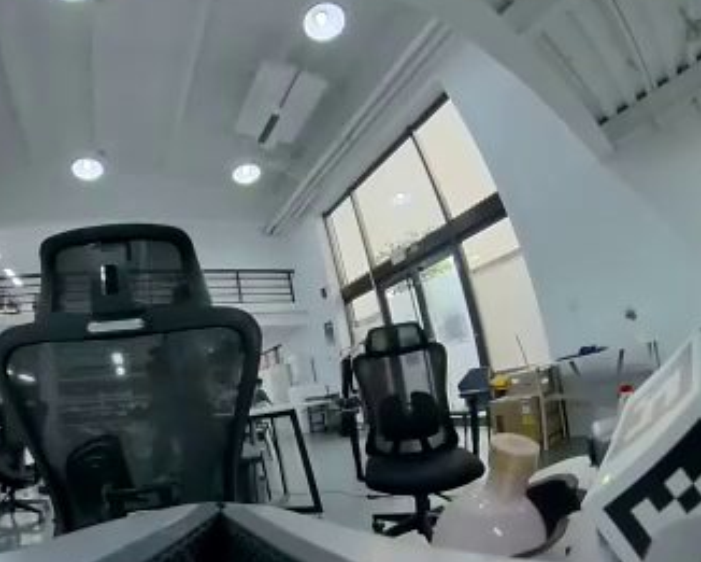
From this vantage point, how far off is the spot at (246,220) in meters? Answer: I'd estimate 6.45 meters.
Find the distance between the spot at (342,272) and the spot at (84,457). Give it in meters. Answer: About 6.33 meters apart.
camera to the spot at (84,457) distance pls
Give it in meters. Answer: I'd say 0.41 meters.
Ranking the spot at (342,272) and the spot at (224,115) by distance from the camera, which comes out farther? Answer: Looks like the spot at (342,272).
What depth would a depth sensor at the camera report for the spot at (379,287) in meters? Answer: The depth is 5.93 meters.
